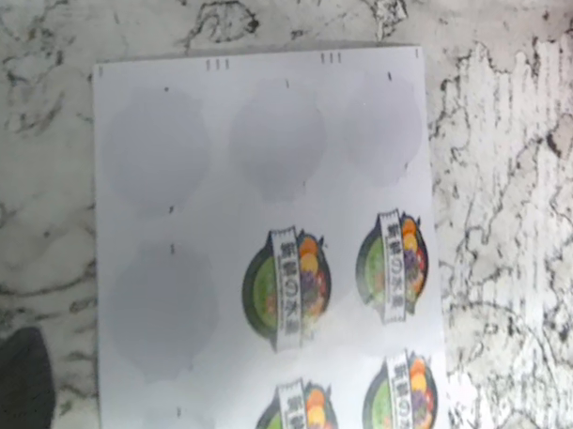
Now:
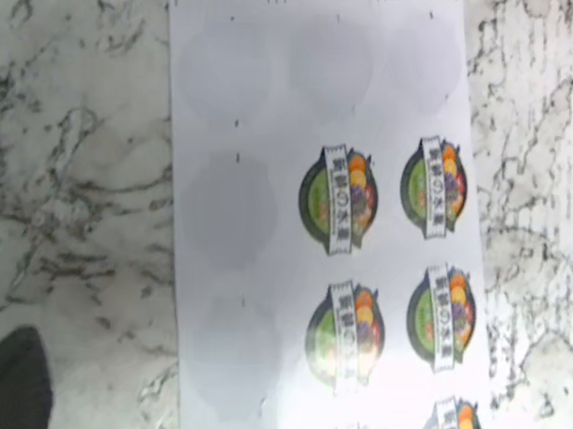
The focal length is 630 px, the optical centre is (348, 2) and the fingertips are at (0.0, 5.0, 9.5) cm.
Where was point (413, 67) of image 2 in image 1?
[370, 134]
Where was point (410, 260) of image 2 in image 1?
[366, 349]
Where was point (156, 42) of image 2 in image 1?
[77, 119]
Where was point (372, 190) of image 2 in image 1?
[324, 275]
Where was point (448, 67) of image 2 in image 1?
[408, 132]
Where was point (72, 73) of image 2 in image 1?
out of view
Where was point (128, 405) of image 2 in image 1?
out of view
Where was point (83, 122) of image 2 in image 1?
out of view
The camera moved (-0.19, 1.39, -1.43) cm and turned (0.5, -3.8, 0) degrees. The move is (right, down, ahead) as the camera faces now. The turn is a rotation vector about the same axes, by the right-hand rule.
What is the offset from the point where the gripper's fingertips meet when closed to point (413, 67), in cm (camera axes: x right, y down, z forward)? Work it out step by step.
In image 1: (370, 134)
Lens distortion: small
With the camera's turn undone = (370, 134) rotated by (-0.5, 3.8, 0) degrees = (412, 140)
Parallax in y = 140 - 67 = 73 px
Pixels from centre = 140 - 2 = 138 px
Depth = (focal length * move down - pixels from centre * move ahead) / parallax = (630 * 1.39 - 138 * (-1.43)) / 73 = (875.7 - (-197.34)) / 73 = 1073.04 / 73 = 14.7 cm
Right of the camera = (x - centre x) * depth / focal length = (413 - 348) * 14.7 / 630 = 1.5 cm
Down from the camera = (y - centre y) * depth / focal length = (67 - 2) * 14.7 / 630 = 1.5 cm
From the fingertips = (right, down, depth) - fingertips = (1.5, 1.5, 14.7) - (0.0, 5.0, 9.5) = (1.5, -3.5, 5.2) cm
Would the fingertips close on that exact spot? no
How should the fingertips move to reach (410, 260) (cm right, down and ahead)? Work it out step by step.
In image 1: (366, 349)
Lens distortion: small
With the camera's turn undone = (366, 349) rotated by (-0.5, 3.8, 0) degrees = (408, 358)
Parallax in y = 358 - 260 = 98 px
Pixels from centre = 358 - 2 = 356 px
Depth = (focal length * move down - pixels from centre * move ahead) / parallax = (630 * 1.39 - 356 * (-1.43)) / 98 = (875.7 - (-509.08)) / 98 = 1384.78 / 98 = 14.1 cm
Right of the camera ≈ 1.4 cm
Down from the camera ≈ 5.4 cm
From the fingertips = (right, down, depth) - fingertips = (1.4, 5.4, 14.1) - (0.0, 5.0, 9.5) = (1.4, 0.4, 4.6) cm
Would the fingertips close on that exact spot? no
